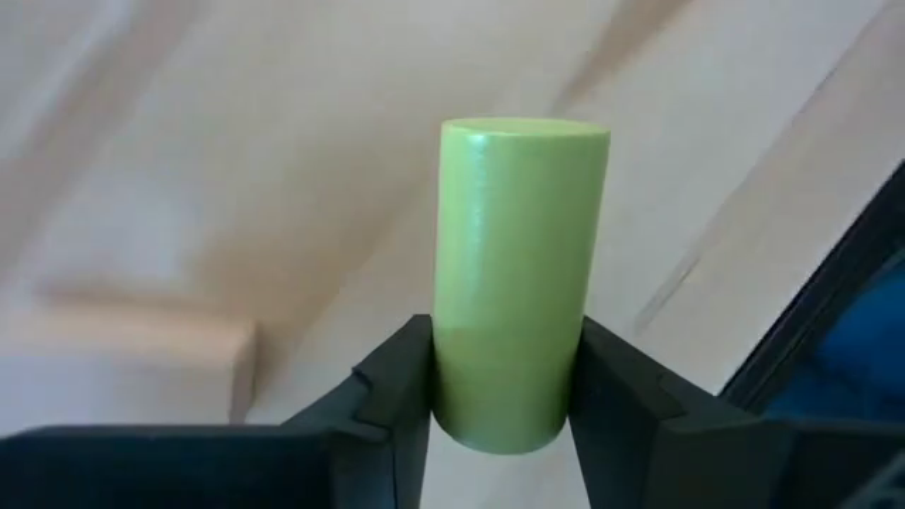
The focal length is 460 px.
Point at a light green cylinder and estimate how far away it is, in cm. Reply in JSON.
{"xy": [523, 164], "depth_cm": 7.1}
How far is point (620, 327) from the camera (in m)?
0.169
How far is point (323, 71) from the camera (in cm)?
13.3
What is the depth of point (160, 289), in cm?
13.6
